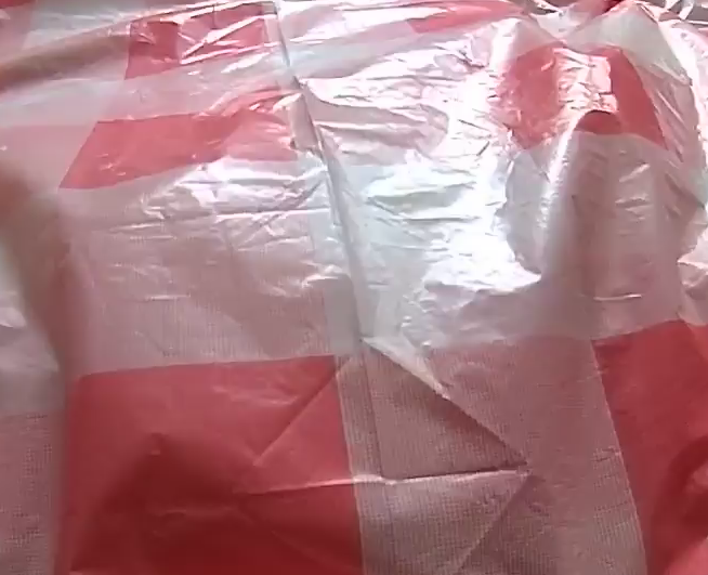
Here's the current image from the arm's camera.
A string stretched from point (489, 478) to point (279, 519) would measure 0.035 metres.
Comparing how far point (158, 40) and point (330, 498) are from the camera, the farther is point (158, 40).
Of the pair point (443, 253) and point (489, 478), the one farther out is point (443, 253).
Point (279, 519) appears at a camera distance of 0.094 metres.
The direct distance between point (454, 180) and point (158, 40) works out to 0.169 metres.
By my estimate, point (524, 184) is 0.148 metres from the camera.
The distance between the lens and point (454, 180) is 0.148 metres.
The actual distance between point (524, 184) and point (330, 498) is close to 0.087 metres.
